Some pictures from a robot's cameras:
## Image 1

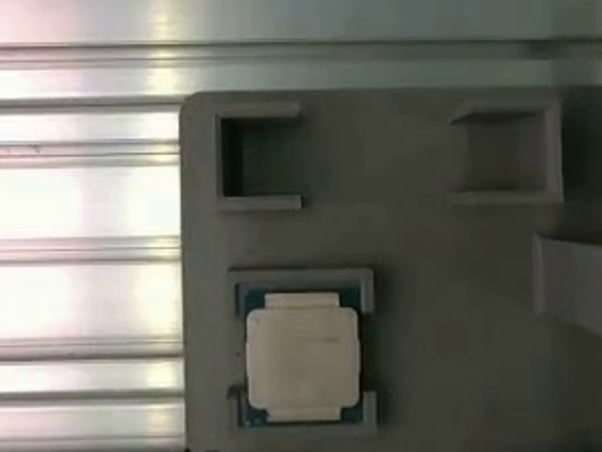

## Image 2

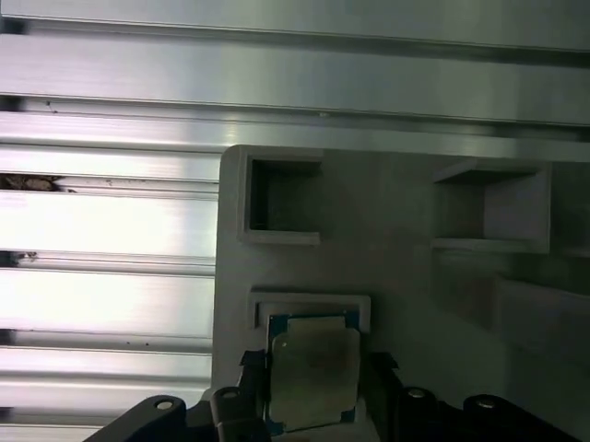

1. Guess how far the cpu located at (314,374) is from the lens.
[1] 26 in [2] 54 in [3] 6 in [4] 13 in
[3] 6 in
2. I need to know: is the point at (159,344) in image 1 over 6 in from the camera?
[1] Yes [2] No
[1] Yes
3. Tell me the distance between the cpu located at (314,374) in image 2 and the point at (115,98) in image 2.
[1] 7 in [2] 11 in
[1] 7 in
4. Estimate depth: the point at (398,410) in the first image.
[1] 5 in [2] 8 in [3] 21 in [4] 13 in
[4] 13 in
